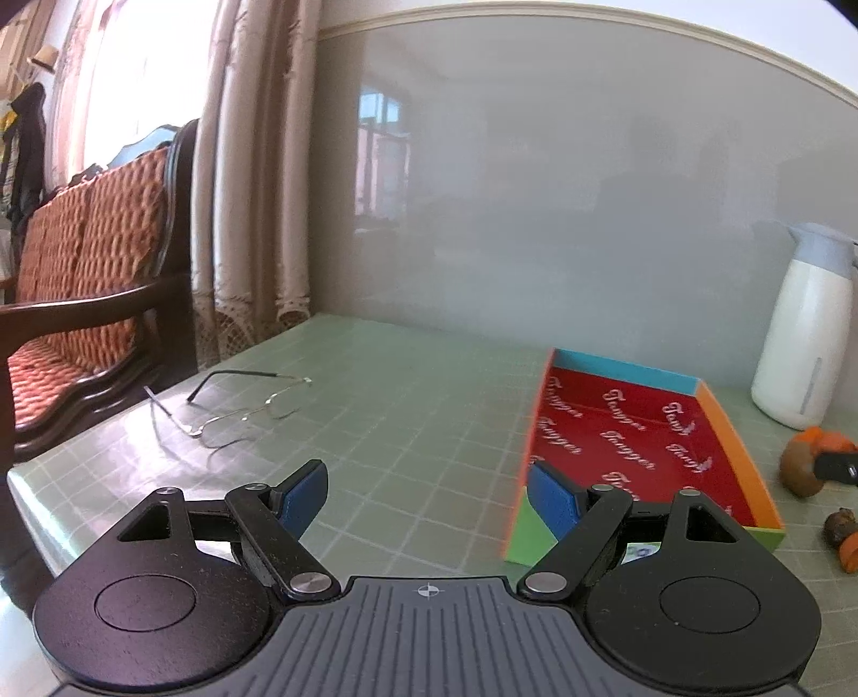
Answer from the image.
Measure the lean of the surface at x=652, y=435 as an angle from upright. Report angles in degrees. 89
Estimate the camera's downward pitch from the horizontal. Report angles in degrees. 20
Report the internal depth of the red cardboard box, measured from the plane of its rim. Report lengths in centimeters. 5
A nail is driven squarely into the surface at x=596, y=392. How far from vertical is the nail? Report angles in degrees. 82
